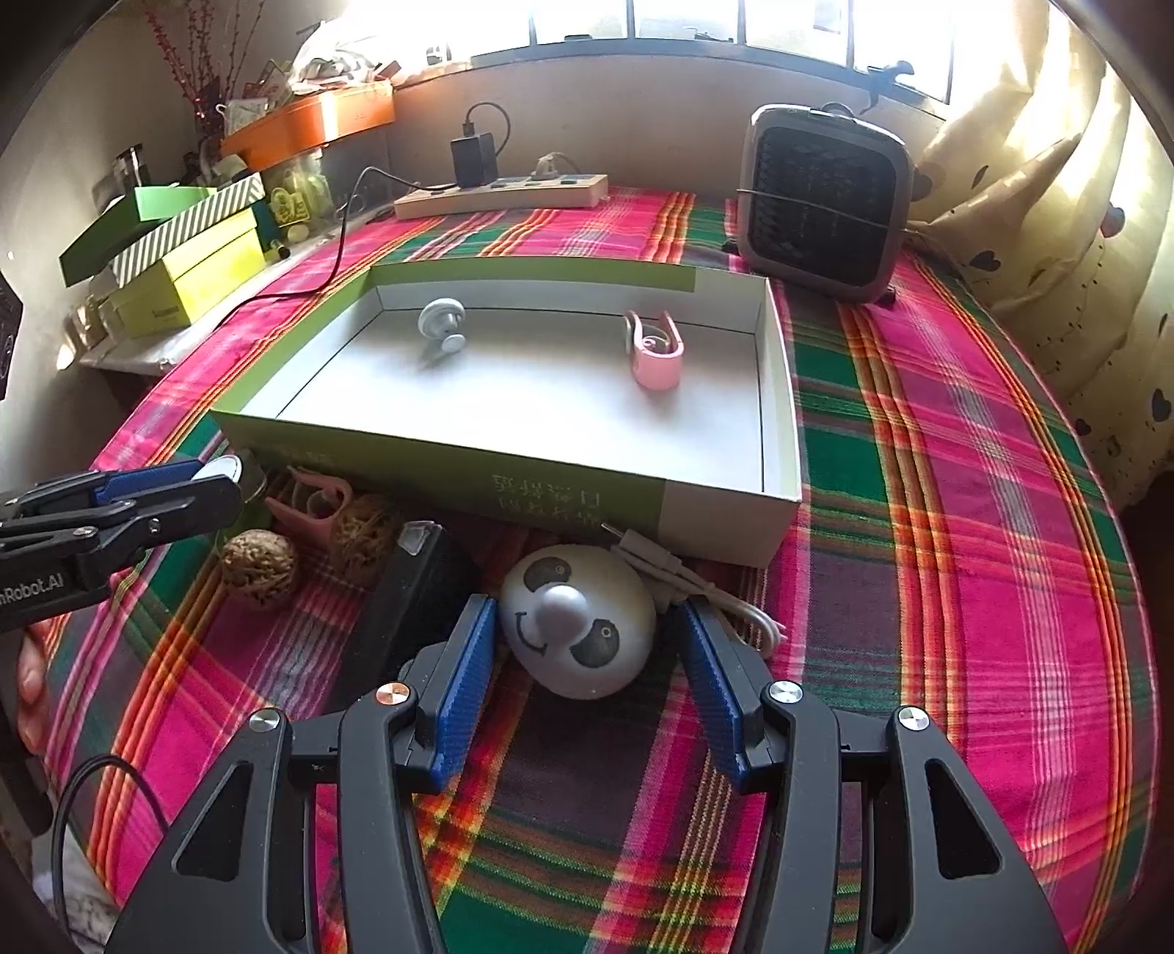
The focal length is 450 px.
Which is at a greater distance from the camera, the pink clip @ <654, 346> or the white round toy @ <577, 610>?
the pink clip
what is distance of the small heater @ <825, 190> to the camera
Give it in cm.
20.7 centimeters
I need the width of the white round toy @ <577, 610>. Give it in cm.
3.9 centimeters
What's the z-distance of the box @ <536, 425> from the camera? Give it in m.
0.183 meters
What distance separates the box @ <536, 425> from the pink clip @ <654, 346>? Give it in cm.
6.3 centimeters
